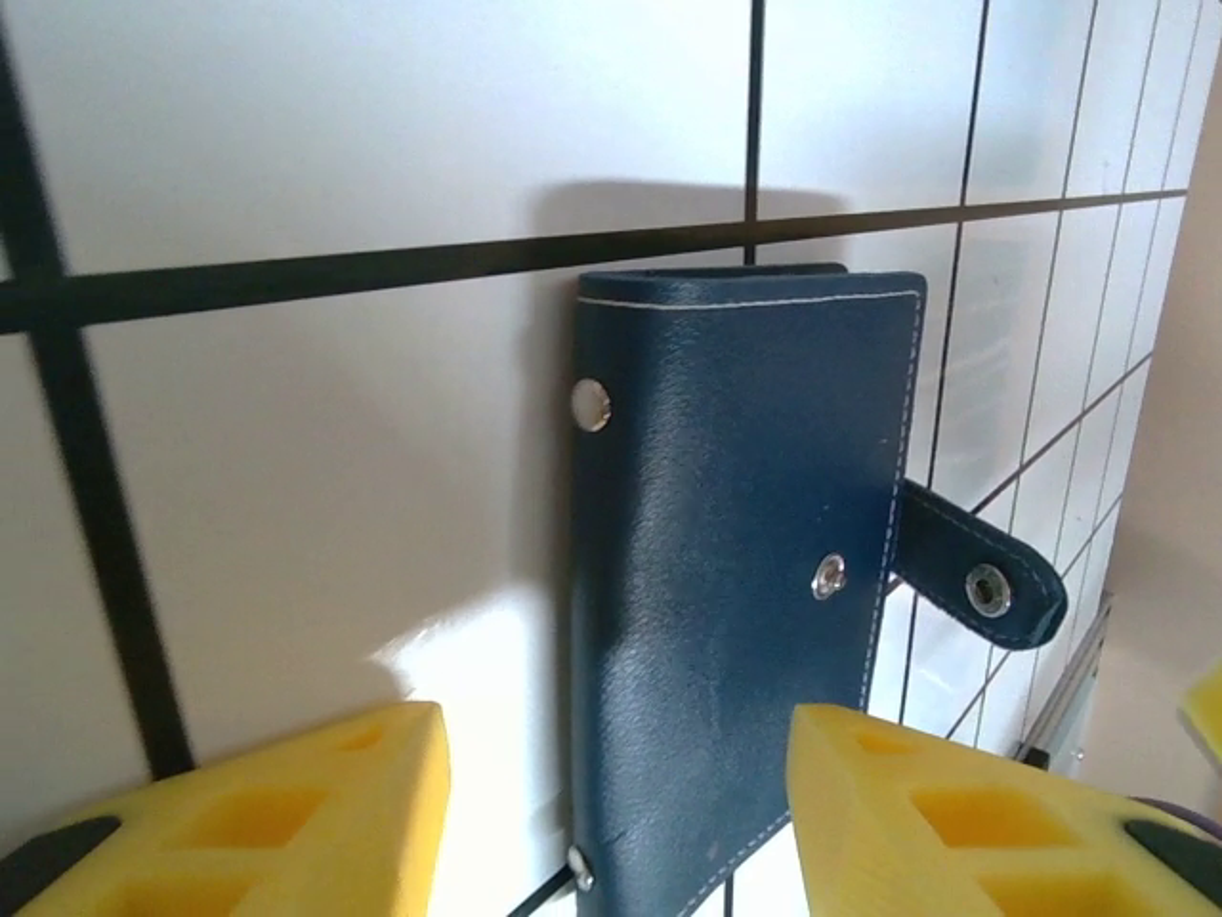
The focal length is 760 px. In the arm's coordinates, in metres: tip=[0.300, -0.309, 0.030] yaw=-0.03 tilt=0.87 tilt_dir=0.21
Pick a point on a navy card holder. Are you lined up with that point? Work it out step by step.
Navy card holder: at (749, 516)
Spot straight below the gripper: (508, 679)
Offset right in the picture ≈ 0.032 m
Offset up in the picture ≈ 0.019 m
Picture right, in the arm's axes = (cos(yaw), sin(yaw)) = (cos(-0.03), sin(-0.03)) = (1.000, -0.030)
Picture up, in the arm's axes = (-sin(yaw), cos(yaw)) = (0.030, 1.000)
Move = offset right × picture right + offset up × picture up = 0.032 × (1.000, -0.030) + 0.019 × (0.030, 1.000) = (0.033, 0.018) m
Target = tip + move = (0.300, -0.309) + (0.033, 0.018) = (0.333, -0.291) m
Length of the move = √(0.033² + 0.018²) = 0.038 m
Lined up (within 0.02 m)? 0.038 ≥ 0.02, so no
